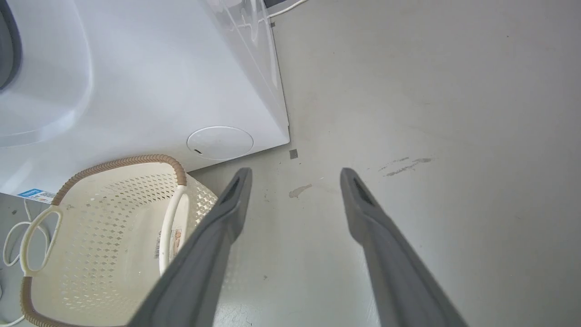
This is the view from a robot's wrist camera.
The camera's distance to the washing machine located at (136, 91) comes out to 265 millimeters.
Comparing point (465, 273) and point (425, 75), the more distant object is point (425, 75).
The image puts point (150, 12) at a depth of 193 millimeters.
Comparing point (335, 80) and point (316, 23), the smaller distance from the camera belongs to point (335, 80).
Between point (316, 23) and the washing machine located at (136, 91), the distance is 508 millimeters.
Point (347, 27) is at a depth of 552 millimeters.
Point (480, 71) is at a depth of 402 millimeters.
